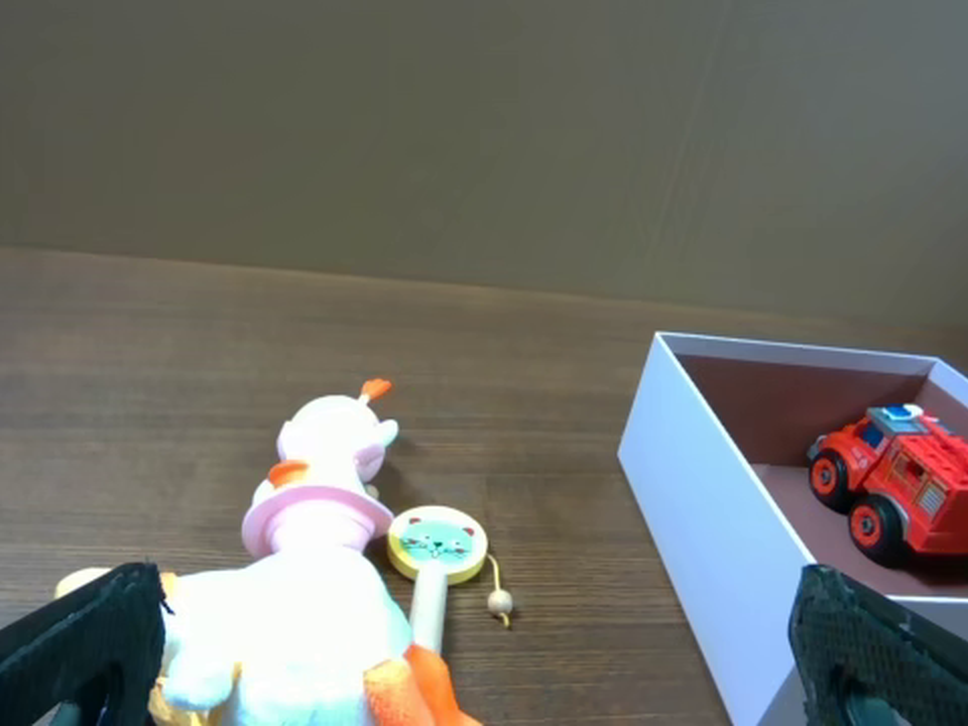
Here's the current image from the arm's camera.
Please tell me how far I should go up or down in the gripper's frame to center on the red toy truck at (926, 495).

You'd move 13.8 cm down.

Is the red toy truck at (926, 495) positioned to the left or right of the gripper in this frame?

My answer: right.

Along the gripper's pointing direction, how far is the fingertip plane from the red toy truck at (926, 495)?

About 20.5 cm along the axis.

